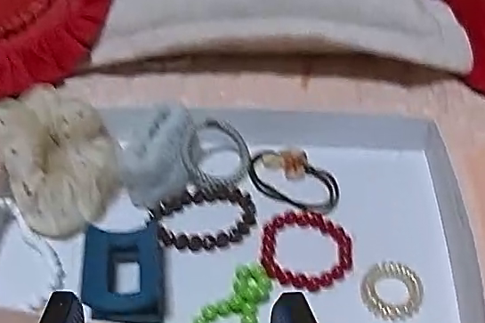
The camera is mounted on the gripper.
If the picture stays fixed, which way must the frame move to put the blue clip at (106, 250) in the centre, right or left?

left

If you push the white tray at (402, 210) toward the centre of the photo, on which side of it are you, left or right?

right

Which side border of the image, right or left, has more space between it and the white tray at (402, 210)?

left

